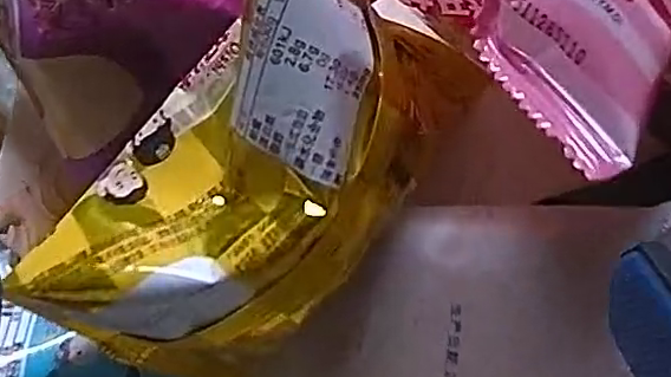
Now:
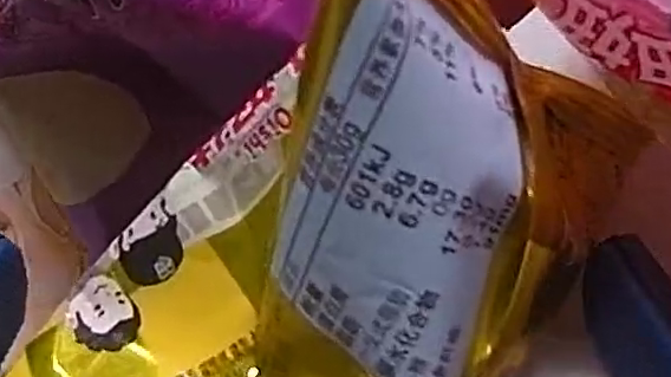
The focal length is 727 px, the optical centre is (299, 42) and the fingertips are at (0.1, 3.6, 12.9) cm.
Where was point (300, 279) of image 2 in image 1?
[248, 119]
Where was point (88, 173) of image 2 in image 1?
[99, 128]
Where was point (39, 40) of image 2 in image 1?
[74, 29]
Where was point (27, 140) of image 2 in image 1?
[61, 102]
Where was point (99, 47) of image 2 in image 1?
[112, 34]
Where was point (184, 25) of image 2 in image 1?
[171, 10]
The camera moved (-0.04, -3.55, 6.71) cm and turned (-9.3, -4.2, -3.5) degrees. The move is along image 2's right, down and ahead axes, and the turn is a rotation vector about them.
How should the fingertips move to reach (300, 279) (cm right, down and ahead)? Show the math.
In image 1: (248, 119)
Lens distortion: small
With the camera's turn undone = (248, 119) rotated by (9.3, 4.2, 3.5) degrees = (301, -1)
Shift in y = -1 - 279 = -280 px
Pixels from centre = -1 - 42 = -43 px
Depth = (focal length × move down - pixels from centre × move ahead) / shift = (727 × (-3.55) - (-43) × 6.71) / (-280) = (-2580.85 - (-288.53)) / (-280) = -2292.32 / (-280) = 8.2 cm
Right of the camera = (x - centre x) × depth / focal length = (300 - 299) × 8.2 / 727 = 0.0 cm
Down from the camera = (y - centre y) × depth / focal length = (279 - 42) × 8.2 / 727 = 2.7 cm
Offset = (right, down, depth) - fingertips = (0.0, 2.7, 8.2) - (0.1, 3.6, 12.9) = (-0.1, -0.9, -4.7) cm
Is that point where the fingertips would close? no
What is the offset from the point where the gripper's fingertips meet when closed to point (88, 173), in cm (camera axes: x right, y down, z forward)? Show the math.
In image 1: (99, 128)
Lens distortion: small
With the camera's turn undone = (99, 128) rotated by (9.3, 4.2, 3.5) degrees = (155, -1)
Shift in y = -1 - 173 = -174 px
Pixels from centre = -1 - 42 = -43 px
Depth = (focal length × move down - pixels from centre × move ahead) / shift = (727 × (-3.55) - (-43) × 6.71) / (-174) = (-2580.85 - (-288.53)) / (-174) = -2292.32 / (-174) = 13.2 cm
Right of the camera ≈ -4.0 cm
Down from the camera ≈ 2.5 cm
Offset = (right, down, depth) - fingertips = (-4.0, 2.5, 13.2) - (0.1, 3.6, 12.9) = (-4.1, -1.1, 0.3) cm
Is that point where the fingertips would close? maybe
